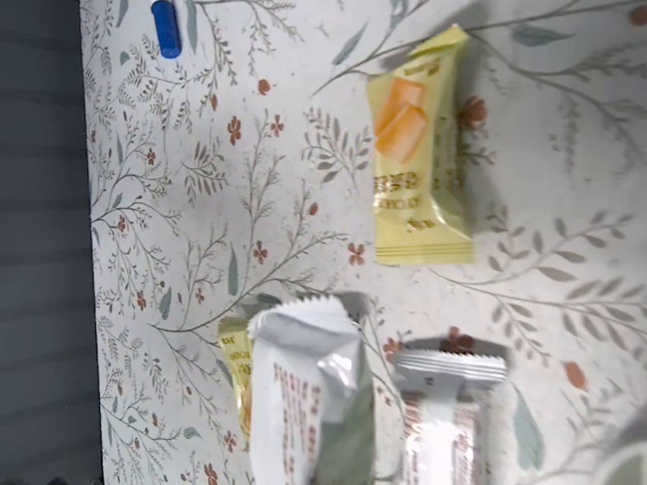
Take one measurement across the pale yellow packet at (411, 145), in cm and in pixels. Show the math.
True size ≈ 3.5 cm
Endpoints: (374, 147), (457, 144)
Apparent size = √((457 - 374)² + (147 - 144)²) = 83 px
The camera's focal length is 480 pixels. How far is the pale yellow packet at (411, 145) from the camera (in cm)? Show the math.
Depth = focal length · true size / apparent size = 480 · 3.5 / 83 = 20.2 cm
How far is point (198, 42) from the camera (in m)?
0.353
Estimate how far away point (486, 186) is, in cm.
20.0
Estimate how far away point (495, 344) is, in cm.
20.2
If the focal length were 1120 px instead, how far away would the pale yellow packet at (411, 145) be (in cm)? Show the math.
Depth = focal length · true size / apparent size = 1120 · 3.5 / 83 = 47.2 cm
